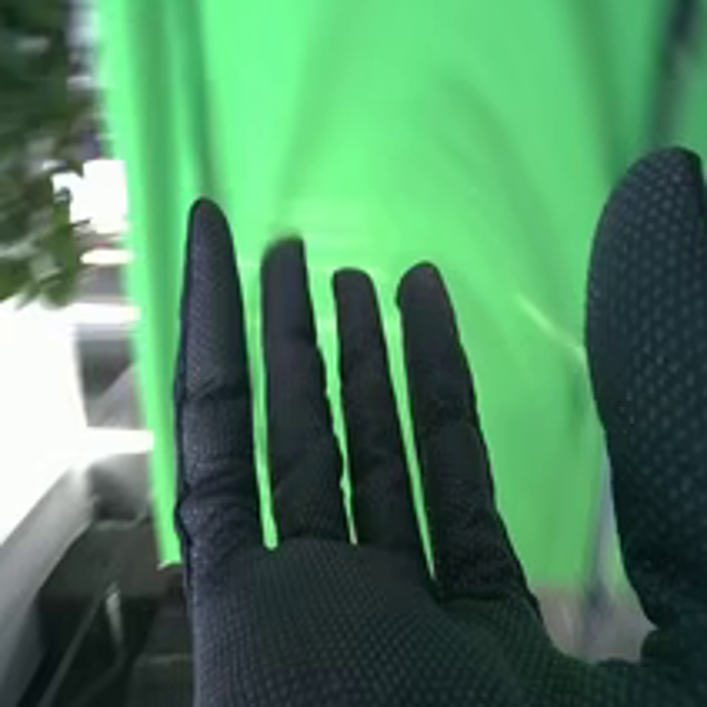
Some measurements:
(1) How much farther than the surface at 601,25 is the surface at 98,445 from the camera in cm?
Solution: approx. 252 cm
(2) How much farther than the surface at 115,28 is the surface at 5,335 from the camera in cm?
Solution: approx. 158 cm
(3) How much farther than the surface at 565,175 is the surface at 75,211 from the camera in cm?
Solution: approx. 153 cm
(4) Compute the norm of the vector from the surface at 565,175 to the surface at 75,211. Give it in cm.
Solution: approx. 305 cm
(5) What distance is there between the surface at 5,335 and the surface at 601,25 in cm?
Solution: approx. 361 cm
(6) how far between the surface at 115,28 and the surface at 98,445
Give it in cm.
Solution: approx. 317 cm
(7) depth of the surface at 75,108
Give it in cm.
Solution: approx. 266 cm
